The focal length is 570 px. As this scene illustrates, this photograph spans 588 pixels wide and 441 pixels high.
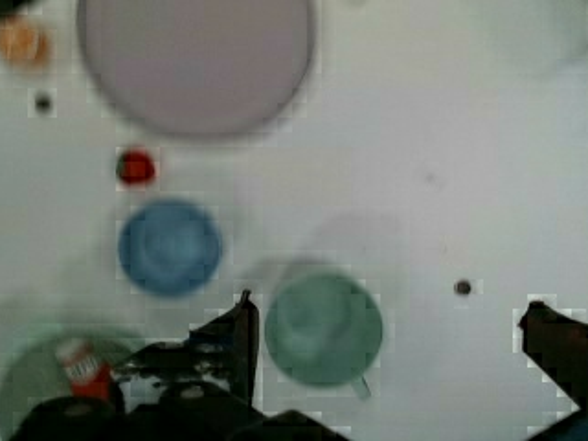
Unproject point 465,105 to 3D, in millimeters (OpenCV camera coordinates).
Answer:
(186, -125, 621)

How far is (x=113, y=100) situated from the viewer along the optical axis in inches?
23.74

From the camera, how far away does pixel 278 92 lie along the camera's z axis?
0.603m

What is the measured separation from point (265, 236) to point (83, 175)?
206mm

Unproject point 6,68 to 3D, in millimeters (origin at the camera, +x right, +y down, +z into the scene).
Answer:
(-310, -163, 603)

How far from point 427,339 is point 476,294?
7.1 centimetres

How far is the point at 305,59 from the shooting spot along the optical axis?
0.606m

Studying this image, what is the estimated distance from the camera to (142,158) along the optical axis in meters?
0.605

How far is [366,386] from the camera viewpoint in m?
0.606

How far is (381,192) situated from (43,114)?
1.226 feet

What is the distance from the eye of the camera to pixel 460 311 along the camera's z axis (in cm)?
61.2

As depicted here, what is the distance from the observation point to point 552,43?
2.052ft

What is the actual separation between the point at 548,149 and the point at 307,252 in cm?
28.3

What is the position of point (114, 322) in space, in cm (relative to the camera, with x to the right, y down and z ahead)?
(-19.0, 10.8, 59.9)

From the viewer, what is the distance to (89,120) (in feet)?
1.985

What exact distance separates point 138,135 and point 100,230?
11.1 centimetres

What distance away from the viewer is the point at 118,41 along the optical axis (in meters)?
0.595

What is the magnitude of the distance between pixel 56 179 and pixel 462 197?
437 mm
